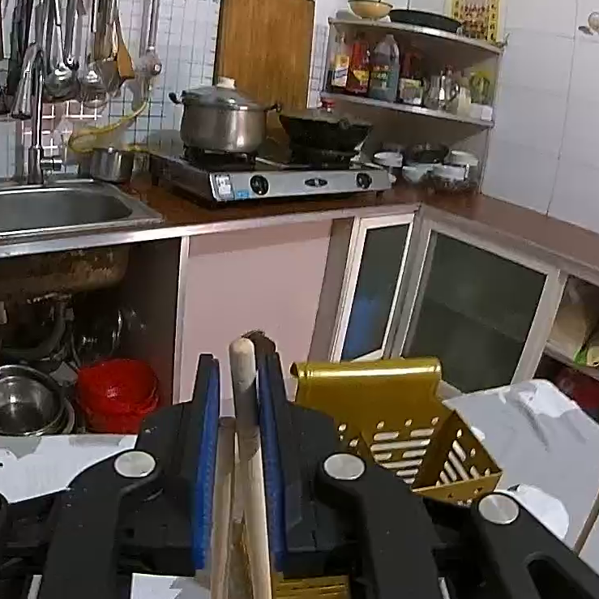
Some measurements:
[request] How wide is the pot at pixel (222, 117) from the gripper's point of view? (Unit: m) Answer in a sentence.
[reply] The physical width of the pot at pixel (222, 117) comes out to 0.233 m.
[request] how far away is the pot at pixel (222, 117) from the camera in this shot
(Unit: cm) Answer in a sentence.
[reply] In this image, the depth of the pot at pixel (222, 117) is roughly 129.5 cm.
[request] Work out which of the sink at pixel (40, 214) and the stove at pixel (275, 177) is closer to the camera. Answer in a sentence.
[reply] Of the two, the sink at pixel (40, 214) and the stove at pixel (275, 177), the one nearest the camera is the sink.
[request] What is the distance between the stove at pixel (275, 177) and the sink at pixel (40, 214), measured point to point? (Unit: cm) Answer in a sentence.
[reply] The direct distance between the stove at pixel (275, 177) and the sink at pixel (40, 214) works out to 60.1 cm.
